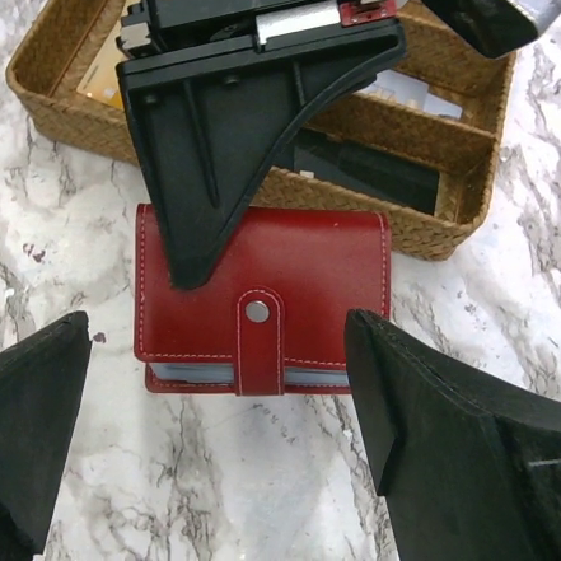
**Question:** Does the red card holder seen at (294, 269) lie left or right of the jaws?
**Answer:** Right.

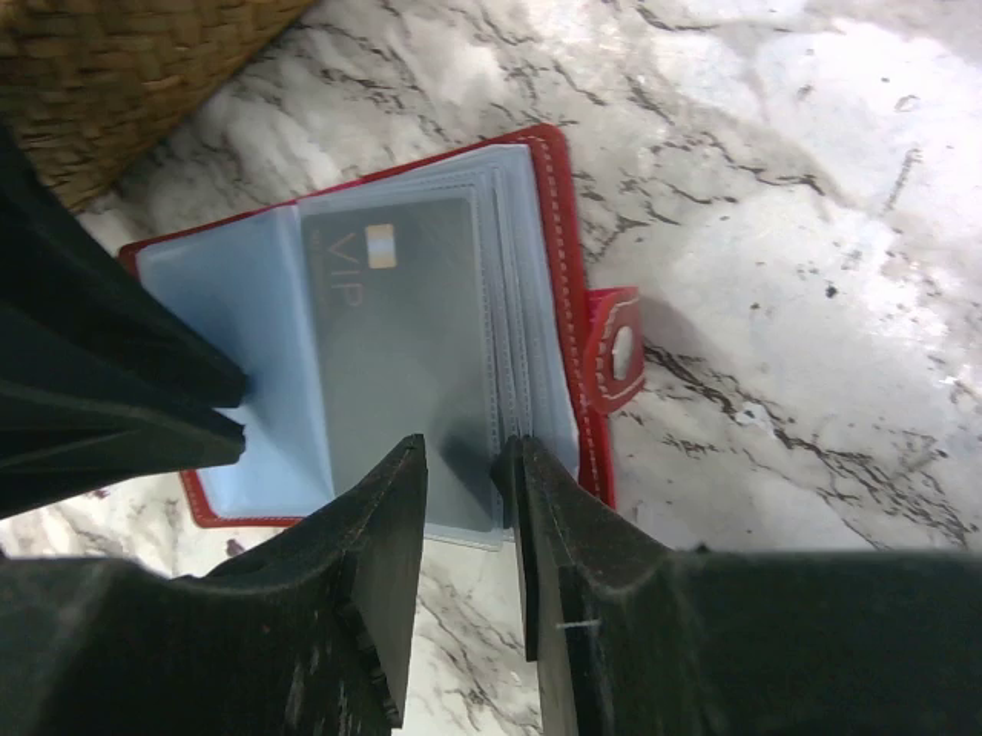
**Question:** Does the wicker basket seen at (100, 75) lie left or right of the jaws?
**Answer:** Left.

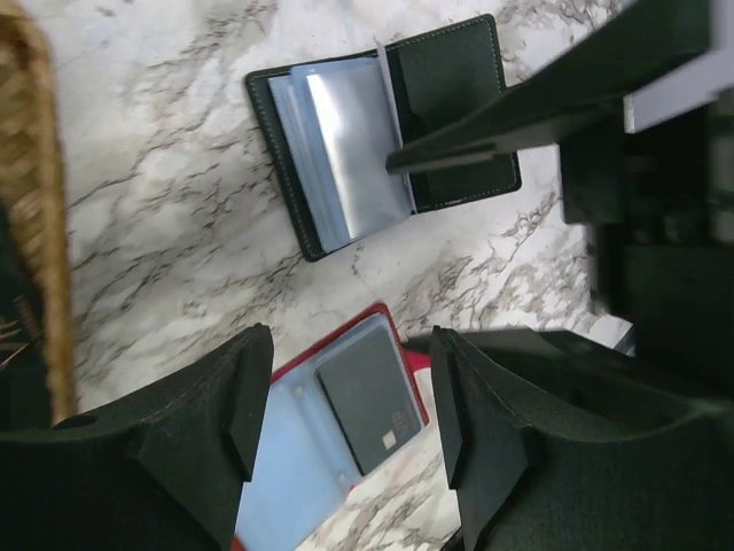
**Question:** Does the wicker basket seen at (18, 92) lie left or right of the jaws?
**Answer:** Left.

